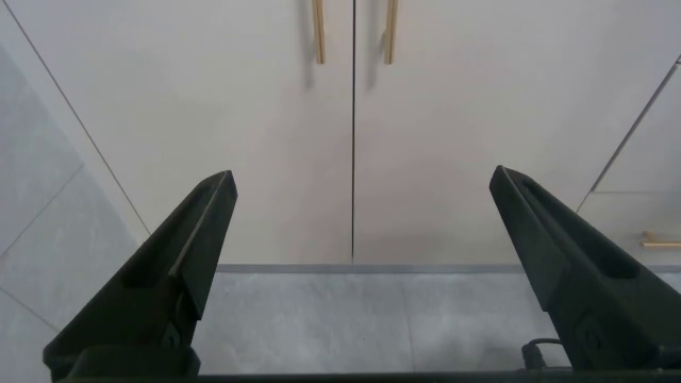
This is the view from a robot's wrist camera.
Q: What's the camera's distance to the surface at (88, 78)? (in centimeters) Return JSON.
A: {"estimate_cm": 42.8}
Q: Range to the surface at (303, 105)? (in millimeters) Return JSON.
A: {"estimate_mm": 450}
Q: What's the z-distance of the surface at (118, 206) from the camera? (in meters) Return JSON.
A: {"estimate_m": 0.594}
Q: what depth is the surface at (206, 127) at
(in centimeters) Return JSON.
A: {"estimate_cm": 47.5}
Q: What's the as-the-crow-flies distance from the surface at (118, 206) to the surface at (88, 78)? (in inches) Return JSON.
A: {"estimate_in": 9.6}
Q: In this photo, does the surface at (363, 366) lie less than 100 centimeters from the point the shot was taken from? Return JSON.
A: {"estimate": true}
